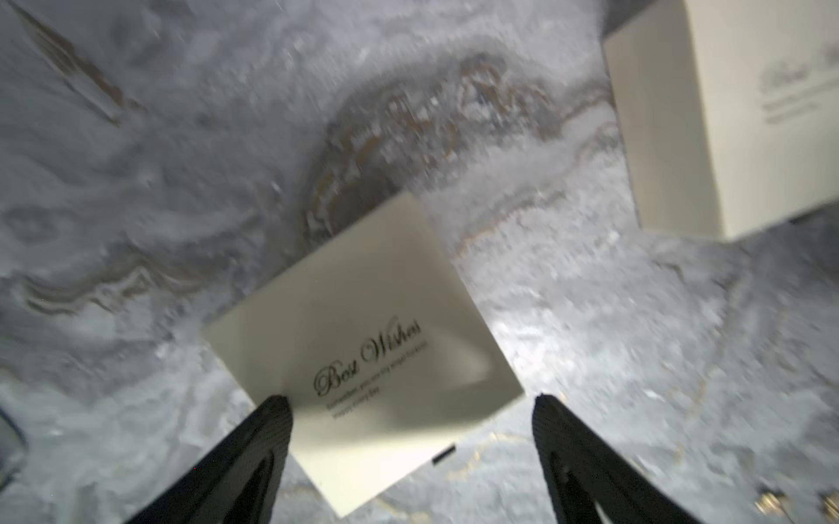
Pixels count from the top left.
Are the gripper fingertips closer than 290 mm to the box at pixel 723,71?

Yes.

